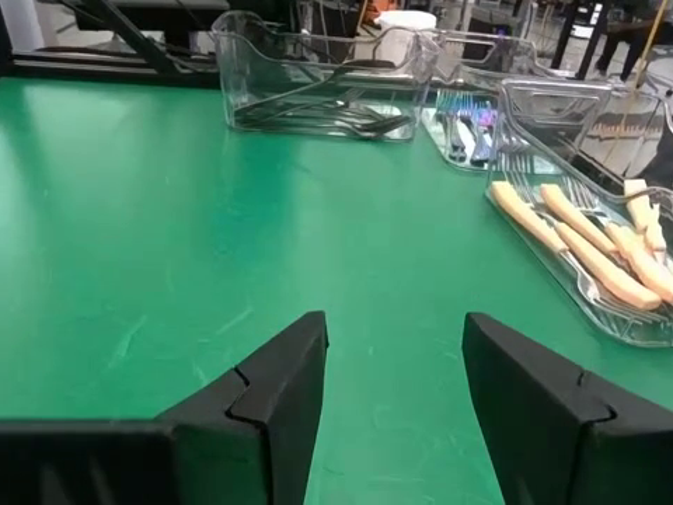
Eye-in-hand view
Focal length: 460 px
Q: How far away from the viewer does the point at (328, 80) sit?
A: Around 56.3 centimetres
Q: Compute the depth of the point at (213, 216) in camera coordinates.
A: Around 38.2 centimetres
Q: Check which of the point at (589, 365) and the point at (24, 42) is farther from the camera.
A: The point at (24, 42)
